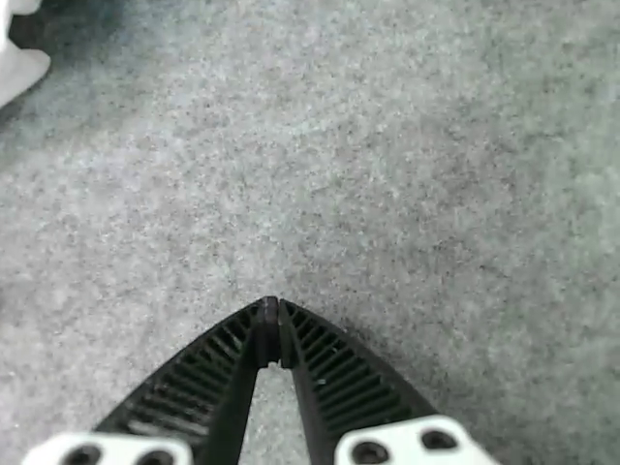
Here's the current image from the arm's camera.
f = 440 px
**Question:** Give me the range from the camera to point <470, 149>. Give it in centimetres. Answer in JSON.
**Answer:** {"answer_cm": 13.0}

**Question:** I want the one farther from the camera, point <417, 191> or point <364, 408>. Answer in JSON.
**Answer:** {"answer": "point <417, 191>"}

**Question:** How far are point <417, 191> and point <470, 149> from each other, in centimetres? Answer in JSON.
**Answer:** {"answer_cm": 1.9}

**Question:** Calculate the distance from point <74, 283> to point <422, 103>. Give it in centimetres. Answer in JSON.
**Answer:** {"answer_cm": 12.5}

**Question:** How far apart are point <103, 340> and point <364, 408> in real space, point to point, in centimetres? Answer in JSON.
**Answer:** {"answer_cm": 9.5}

**Question:** Tell me how far into the scene point <513, 164> sits, measured from the camera. Give it in centimetres. Answer in JSON.
**Answer:** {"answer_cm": 12.7}

